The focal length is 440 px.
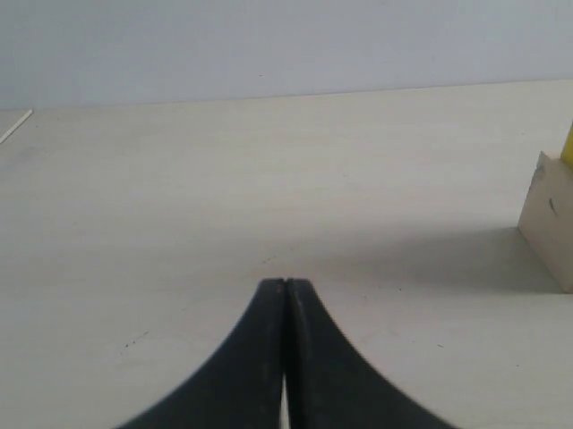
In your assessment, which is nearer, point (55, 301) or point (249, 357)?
point (249, 357)

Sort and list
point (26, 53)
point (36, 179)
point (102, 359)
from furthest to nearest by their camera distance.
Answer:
point (26, 53) → point (36, 179) → point (102, 359)

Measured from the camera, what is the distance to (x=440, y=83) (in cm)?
67.4

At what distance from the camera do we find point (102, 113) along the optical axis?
2.171ft

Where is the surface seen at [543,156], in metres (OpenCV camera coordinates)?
(0.206, -0.030, 0.354)

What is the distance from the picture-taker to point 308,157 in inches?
20.64

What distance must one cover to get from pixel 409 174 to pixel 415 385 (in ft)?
0.822

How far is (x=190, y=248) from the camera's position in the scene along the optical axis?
0.402 m

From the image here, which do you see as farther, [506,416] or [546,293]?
[546,293]

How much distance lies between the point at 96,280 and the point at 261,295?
0.317 m

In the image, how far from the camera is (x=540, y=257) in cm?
36.9

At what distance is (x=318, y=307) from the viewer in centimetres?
9.9

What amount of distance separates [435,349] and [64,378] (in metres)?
0.253

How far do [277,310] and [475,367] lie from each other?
0.249 meters

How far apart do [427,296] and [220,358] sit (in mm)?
295

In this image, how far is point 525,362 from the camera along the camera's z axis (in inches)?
11.53

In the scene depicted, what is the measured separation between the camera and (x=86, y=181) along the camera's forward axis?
0.506m

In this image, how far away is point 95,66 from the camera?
25.35 inches

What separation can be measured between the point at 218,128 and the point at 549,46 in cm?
49.0

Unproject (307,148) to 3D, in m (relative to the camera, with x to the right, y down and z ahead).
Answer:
(0.028, -0.057, 0.542)

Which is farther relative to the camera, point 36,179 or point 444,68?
point 444,68

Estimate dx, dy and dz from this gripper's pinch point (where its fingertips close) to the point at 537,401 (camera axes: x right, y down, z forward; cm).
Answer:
(15.2, 9.4, 15.1)

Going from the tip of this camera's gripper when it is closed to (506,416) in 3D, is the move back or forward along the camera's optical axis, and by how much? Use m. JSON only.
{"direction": "forward", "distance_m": 0.146}

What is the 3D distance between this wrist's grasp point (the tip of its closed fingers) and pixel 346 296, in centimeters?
23.7

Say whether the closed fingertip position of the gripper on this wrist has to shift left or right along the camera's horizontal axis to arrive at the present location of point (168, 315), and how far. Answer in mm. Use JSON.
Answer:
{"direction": "left", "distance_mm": 91}

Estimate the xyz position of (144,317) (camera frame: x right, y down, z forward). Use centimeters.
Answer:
(-10.8, 9.5, 34.1)

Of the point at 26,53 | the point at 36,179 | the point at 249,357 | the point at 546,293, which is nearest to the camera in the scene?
the point at 249,357
